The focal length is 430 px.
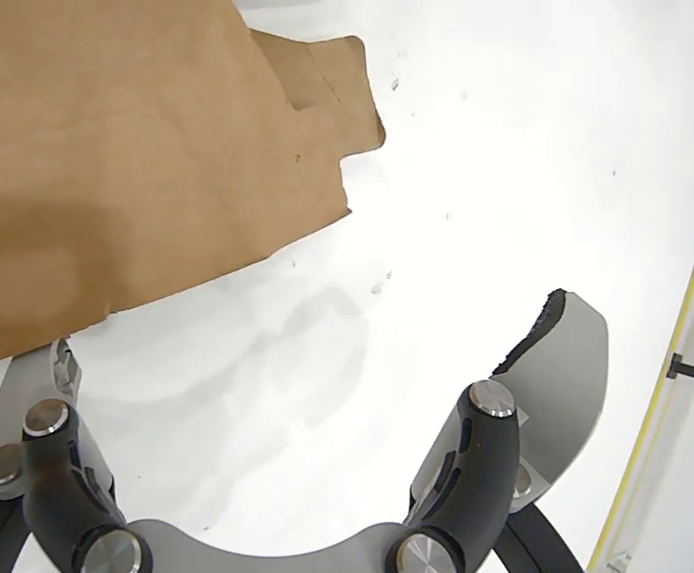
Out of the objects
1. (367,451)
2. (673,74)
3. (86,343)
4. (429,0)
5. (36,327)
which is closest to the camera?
(36,327)

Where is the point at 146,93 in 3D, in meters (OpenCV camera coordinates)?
(-0.054, -0.050, 0.104)

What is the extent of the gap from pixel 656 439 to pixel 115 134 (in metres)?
3.142

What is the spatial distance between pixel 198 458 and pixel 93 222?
0.097m

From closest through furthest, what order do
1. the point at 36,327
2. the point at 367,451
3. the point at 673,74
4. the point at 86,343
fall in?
the point at 36,327
the point at 86,343
the point at 367,451
the point at 673,74

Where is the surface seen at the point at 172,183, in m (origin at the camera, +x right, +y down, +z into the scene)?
(-0.051, -0.027, 0.112)

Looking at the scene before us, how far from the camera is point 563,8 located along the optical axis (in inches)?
9.16

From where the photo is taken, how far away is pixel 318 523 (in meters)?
0.198

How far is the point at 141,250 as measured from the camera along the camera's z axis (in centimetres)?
11.1

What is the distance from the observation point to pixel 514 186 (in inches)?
9.21

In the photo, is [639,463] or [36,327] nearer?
[36,327]

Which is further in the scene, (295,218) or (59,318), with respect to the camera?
(295,218)

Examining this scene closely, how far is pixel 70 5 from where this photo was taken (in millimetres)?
91

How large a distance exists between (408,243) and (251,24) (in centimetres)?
10.7

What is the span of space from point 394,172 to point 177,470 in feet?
0.475

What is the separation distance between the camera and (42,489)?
0.068 meters

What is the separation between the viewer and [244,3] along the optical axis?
0.436 feet

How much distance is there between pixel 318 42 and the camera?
5.59 inches

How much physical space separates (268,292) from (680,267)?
0.390 meters

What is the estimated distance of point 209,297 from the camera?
0.144 metres

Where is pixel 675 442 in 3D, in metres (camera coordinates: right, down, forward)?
(1.746, 0.849, 2.469)

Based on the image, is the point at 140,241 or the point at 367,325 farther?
the point at 367,325

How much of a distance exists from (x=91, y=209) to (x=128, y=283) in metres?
0.022
